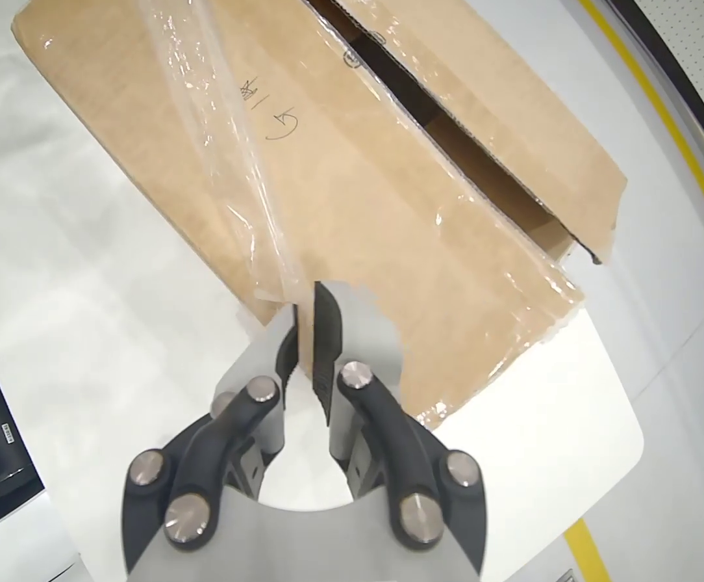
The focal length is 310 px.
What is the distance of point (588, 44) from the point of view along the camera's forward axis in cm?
151.6

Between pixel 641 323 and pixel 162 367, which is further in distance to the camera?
pixel 641 323

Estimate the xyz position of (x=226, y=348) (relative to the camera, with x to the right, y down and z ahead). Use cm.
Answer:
(-12.1, 5.9, 28.8)

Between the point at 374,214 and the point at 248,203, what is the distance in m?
0.061

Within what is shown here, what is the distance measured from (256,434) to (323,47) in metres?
0.174

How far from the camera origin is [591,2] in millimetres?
1607

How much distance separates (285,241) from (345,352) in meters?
0.078

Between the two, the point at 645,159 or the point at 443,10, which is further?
the point at 645,159

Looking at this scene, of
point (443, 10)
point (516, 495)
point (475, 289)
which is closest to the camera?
point (475, 289)

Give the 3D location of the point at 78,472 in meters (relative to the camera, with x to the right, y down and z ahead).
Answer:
(-0.241, 0.162, 0.241)

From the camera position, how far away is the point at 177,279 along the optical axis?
289 mm

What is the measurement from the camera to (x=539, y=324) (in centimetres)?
15.6

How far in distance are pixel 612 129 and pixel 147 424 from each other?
1991mm

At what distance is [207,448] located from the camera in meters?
0.063

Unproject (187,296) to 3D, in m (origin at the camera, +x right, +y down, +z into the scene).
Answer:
(-0.161, 0.008, 0.288)

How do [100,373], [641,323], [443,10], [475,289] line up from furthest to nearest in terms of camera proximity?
[641,323] > [100,373] > [443,10] > [475,289]

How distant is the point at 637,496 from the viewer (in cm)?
113.1

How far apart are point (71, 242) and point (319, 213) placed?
0.931 ft

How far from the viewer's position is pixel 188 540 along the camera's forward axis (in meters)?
0.049

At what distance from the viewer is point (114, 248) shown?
0.919 feet

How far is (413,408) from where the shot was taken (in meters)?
0.152

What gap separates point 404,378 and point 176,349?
9.07 inches
